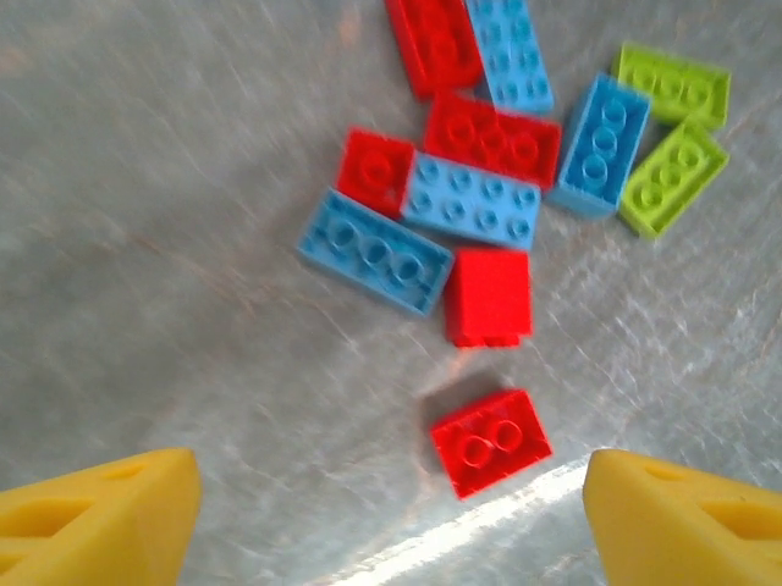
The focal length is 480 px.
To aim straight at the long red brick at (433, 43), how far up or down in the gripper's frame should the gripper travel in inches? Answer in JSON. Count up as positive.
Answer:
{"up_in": 3.2}
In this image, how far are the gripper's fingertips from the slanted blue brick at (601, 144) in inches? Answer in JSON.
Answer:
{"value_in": 8.4}
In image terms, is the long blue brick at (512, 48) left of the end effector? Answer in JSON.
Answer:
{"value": false}
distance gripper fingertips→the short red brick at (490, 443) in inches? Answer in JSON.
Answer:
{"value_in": 5.2}
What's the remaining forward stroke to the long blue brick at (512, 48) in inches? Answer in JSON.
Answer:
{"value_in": 8.0}
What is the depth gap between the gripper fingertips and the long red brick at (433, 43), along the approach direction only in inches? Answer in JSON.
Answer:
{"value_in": 7.6}
